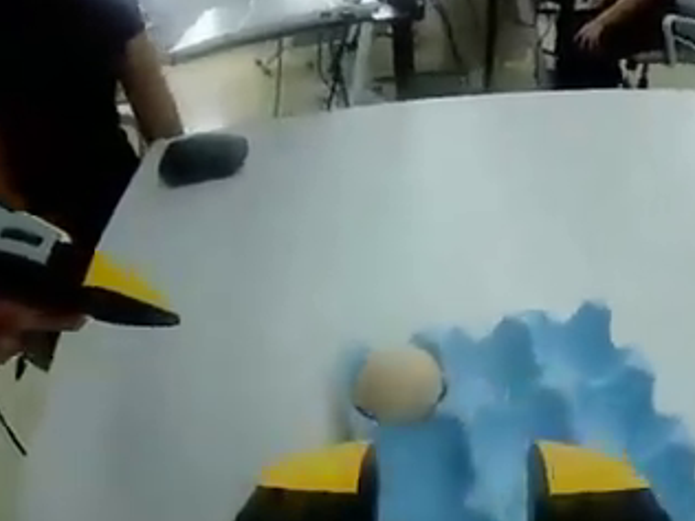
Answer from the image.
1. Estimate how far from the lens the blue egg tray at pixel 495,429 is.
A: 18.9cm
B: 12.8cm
A
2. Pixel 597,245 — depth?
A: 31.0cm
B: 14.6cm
A
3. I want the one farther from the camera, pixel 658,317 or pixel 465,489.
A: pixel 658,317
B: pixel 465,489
A
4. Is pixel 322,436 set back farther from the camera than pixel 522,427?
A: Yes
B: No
A
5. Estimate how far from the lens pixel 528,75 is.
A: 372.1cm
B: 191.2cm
B
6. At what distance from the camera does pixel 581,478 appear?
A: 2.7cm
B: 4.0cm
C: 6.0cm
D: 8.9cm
D
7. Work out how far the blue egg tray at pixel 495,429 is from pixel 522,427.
1.3cm
